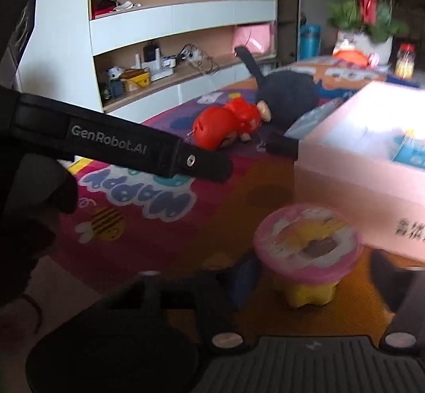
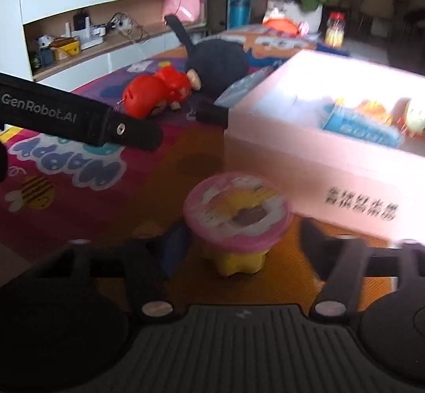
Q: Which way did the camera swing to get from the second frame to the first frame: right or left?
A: Left
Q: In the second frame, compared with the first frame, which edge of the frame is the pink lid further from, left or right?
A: Right
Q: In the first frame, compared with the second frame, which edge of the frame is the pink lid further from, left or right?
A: Left
